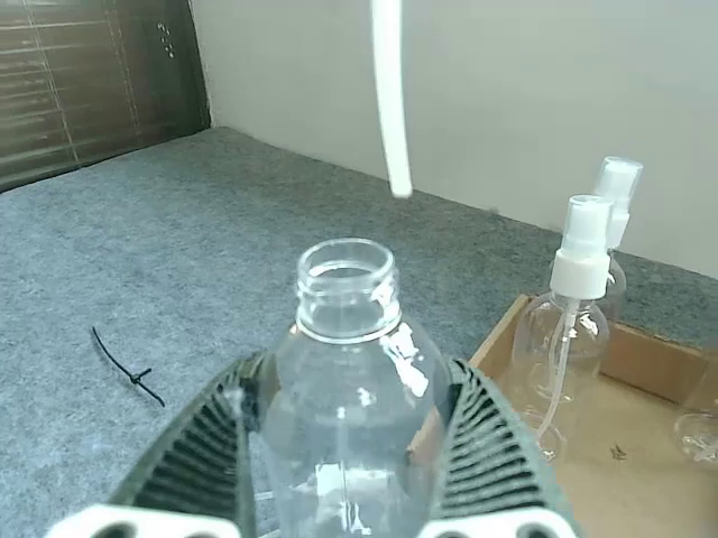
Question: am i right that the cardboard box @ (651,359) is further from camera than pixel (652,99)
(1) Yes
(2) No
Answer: (2)

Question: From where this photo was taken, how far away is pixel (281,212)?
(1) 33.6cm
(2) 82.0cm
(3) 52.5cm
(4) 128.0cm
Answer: (3)

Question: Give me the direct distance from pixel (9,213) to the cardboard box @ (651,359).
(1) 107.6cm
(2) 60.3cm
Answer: (2)

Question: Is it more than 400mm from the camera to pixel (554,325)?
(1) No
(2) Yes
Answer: (1)

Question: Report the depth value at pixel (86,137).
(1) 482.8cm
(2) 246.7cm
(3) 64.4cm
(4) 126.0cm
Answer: (3)

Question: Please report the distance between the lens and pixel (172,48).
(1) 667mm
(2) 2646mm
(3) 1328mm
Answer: (1)

